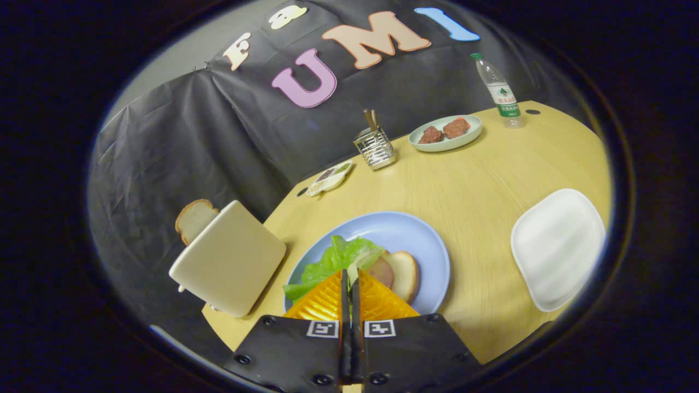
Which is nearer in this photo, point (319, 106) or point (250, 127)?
point (319, 106)

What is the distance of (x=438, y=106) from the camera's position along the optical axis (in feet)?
1.84

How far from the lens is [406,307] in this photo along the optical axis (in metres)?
0.09

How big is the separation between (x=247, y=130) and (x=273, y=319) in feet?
3.66

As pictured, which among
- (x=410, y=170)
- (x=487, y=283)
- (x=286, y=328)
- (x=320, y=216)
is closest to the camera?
(x=286, y=328)

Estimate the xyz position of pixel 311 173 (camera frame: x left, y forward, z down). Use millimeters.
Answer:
(239, 959, -192)

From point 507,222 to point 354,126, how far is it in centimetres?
74.9

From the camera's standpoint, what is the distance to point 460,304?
0.12 metres

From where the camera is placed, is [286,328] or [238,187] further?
[238,187]

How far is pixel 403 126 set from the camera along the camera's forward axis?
67.8 cm

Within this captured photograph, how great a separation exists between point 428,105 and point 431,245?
2.232ft

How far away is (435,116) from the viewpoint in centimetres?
59.7

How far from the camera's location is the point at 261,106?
2.499 ft

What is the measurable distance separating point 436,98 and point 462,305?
75.9 cm

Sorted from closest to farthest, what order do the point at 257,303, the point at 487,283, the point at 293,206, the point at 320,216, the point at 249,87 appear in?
the point at 487,283 < the point at 257,303 < the point at 320,216 < the point at 293,206 < the point at 249,87

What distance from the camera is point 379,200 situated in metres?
0.35

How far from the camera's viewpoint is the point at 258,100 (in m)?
0.74

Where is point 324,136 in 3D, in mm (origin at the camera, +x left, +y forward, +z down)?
(144, 812, -375)

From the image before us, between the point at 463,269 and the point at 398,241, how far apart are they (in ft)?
0.30

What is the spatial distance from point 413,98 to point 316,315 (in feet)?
2.59

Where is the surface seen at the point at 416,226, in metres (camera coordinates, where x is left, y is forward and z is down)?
(-0.076, 0.208, 0.032)

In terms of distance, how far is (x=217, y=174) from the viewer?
27.09 inches

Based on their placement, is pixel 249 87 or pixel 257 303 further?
pixel 249 87
